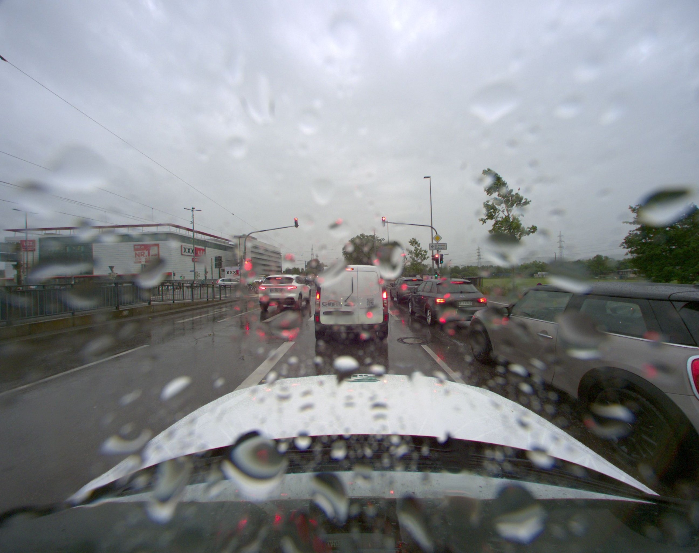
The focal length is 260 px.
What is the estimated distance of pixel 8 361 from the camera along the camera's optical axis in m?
6.19

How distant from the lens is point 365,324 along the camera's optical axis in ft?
19.4

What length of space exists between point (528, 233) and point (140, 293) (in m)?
19.6

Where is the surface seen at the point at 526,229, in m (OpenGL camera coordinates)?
(10.28, 2.68, -15.68)

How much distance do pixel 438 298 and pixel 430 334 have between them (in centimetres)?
102

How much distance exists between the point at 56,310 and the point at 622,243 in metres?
47.3

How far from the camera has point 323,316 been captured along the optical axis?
587 centimetres

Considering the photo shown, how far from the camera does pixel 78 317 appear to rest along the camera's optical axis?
7.84 metres

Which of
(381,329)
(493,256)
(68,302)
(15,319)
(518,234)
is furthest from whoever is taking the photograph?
(493,256)

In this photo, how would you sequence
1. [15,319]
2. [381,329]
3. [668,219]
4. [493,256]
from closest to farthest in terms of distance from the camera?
[381,329] → [15,319] → [493,256] → [668,219]

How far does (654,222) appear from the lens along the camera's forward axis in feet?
96.0

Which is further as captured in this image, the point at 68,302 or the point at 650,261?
the point at 650,261

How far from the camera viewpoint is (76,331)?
7.31 meters

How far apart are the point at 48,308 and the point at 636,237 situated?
46.7 metres

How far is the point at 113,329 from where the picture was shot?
806 centimetres

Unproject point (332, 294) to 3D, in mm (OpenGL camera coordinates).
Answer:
(-485, -427, -5905)

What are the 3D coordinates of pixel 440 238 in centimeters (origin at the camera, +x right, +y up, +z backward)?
(757, 321, -2309)

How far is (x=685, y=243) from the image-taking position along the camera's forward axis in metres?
29.7

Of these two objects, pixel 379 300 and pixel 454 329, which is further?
pixel 454 329

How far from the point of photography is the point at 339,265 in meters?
6.00

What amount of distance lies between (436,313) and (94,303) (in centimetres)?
1084

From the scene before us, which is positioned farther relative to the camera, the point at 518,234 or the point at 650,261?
the point at 650,261

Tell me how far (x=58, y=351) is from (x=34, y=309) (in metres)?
1.29
